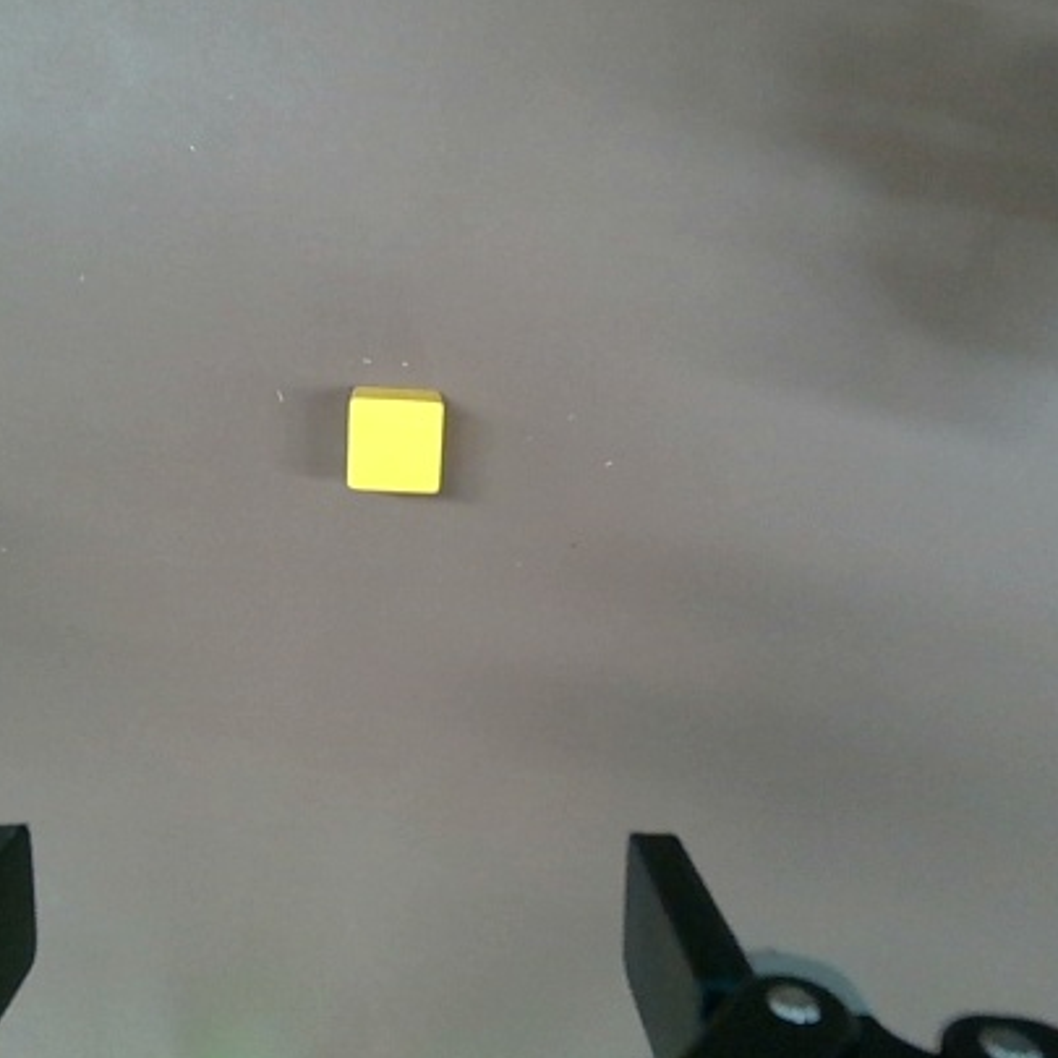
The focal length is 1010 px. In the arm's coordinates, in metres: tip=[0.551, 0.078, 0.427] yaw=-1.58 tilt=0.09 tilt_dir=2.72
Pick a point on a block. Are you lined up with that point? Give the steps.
Block: pixel (395, 427)
Going straight down, the gripper lands at: (403, 462)
Error right in the image ≈ -0.004 m
Error up in the image ≈ 0.019 m
Image right, in the arm's axes = (cos(yaw), sin(yaw)) = (cos(-1.58), sin(-1.58)) = (-0.009, -1.000)
Image up, in the arm's axes = (-sin(yaw), cos(yaw)) = (1.000, -0.009)
Move = error right · image right + error up · image up = -0.004 · (-0.009, -1.000) + 0.019 · (1.000, -0.009) = (0.019, 0.004) m
New position = tip + move = (0.551, 0.078) + (0.019, 0.004) = (0.570, 0.082) m
Length of the move = √(0.019² + 0.004²) = 0.019 m
Lined up (within 0.02 m)? 0.019 < 0.02, so yes
